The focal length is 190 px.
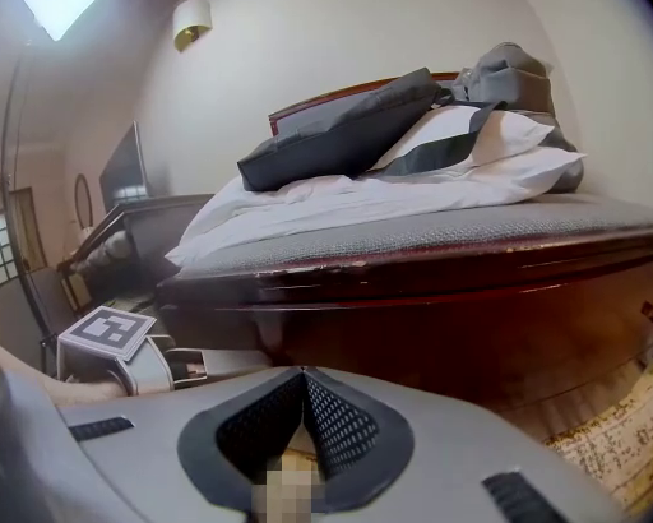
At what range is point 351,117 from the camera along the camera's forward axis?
296mm

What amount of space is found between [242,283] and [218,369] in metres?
0.085

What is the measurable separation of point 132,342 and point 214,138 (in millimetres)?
967

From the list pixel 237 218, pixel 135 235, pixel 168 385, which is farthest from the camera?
pixel 135 235

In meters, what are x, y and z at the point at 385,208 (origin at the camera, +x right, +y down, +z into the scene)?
(0.076, -0.067, 0.240)

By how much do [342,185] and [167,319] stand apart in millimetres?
363

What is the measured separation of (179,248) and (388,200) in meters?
0.461

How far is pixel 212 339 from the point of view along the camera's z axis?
211 millimetres

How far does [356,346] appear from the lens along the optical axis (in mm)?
167

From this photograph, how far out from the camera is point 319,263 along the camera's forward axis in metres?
0.166

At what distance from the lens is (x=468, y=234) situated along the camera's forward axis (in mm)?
152

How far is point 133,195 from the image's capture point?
0.665 metres

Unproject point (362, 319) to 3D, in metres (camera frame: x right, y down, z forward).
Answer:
(0.031, 0.048, 0.157)

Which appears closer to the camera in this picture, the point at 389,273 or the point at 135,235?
the point at 389,273

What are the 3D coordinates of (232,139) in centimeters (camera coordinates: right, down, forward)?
(-39.5, -54.4, 70.6)

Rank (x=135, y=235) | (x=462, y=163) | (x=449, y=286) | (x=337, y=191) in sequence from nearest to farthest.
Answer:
(x=449, y=286) → (x=462, y=163) → (x=337, y=191) → (x=135, y=235)

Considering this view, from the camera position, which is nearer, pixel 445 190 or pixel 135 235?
pixel 445 190

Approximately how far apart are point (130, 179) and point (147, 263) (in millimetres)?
568

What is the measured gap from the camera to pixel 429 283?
0.140 m

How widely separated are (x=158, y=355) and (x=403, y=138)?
0.477 m

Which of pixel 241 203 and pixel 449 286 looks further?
pixel 241 203

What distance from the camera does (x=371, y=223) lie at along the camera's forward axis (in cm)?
22.3

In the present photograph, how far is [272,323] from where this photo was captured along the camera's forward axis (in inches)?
7.06
